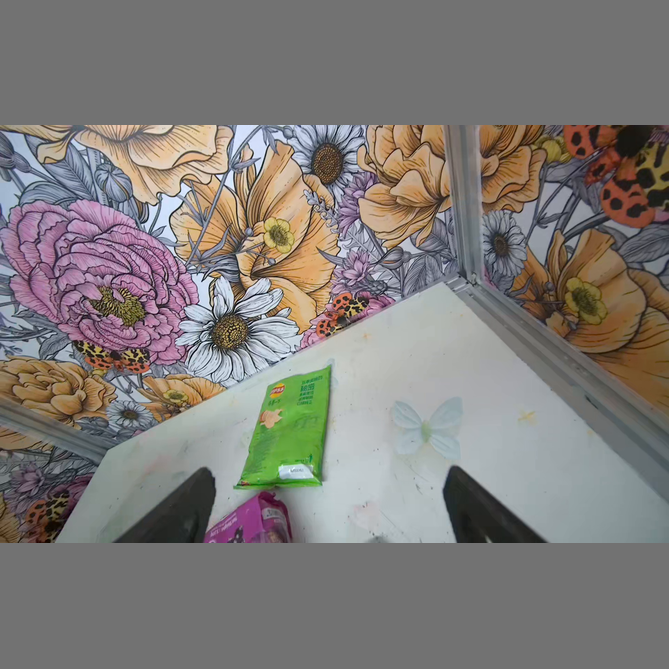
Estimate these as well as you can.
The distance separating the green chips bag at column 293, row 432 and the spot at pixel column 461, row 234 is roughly 20 inches.
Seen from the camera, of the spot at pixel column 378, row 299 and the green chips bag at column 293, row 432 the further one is the spot at pixel column 378, row 299.
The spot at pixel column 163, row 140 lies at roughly 14 inches from the camera.
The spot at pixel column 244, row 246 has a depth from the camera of 18 inches.
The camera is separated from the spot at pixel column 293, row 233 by 18 inches.
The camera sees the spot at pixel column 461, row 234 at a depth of 19 inches.
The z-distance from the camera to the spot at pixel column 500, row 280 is 19 inches.
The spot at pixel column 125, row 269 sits 18 inches from the camera.
